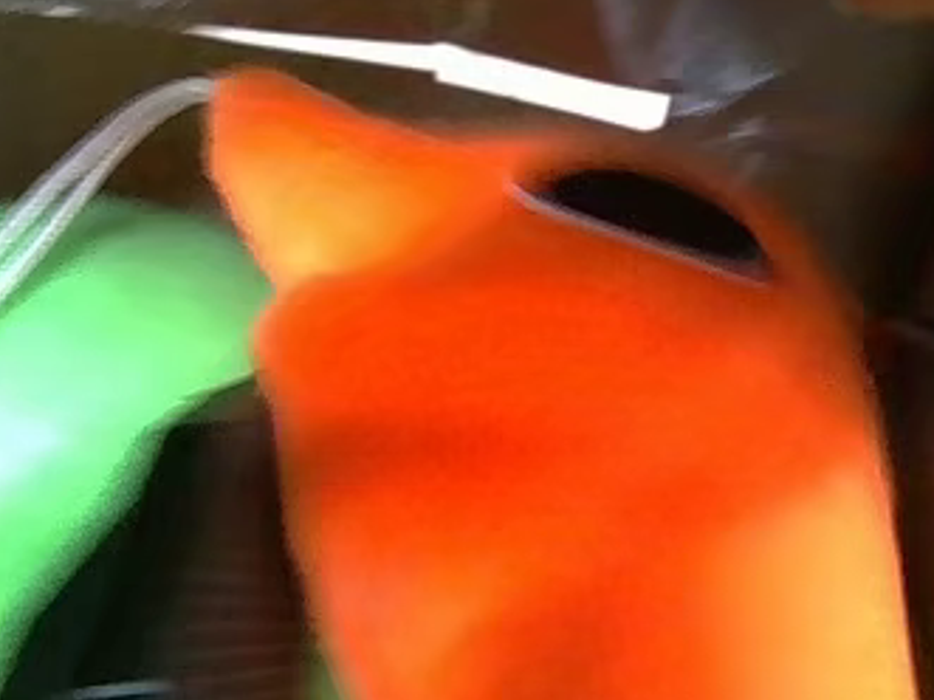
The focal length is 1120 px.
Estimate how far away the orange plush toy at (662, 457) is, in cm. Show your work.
Actual size ~ 4.7 cm
Edge pixels: (288, 538), (878, 412)
Size in the image = sqrt((878 - 288)**2 + (538 - 412)**2) = 603 px
Depth = focal length * actual size / size in the image = 1120 * 4.7 / 603 = 8.7 cm
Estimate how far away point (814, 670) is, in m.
0.08
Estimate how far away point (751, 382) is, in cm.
8.8
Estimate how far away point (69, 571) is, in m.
0.07
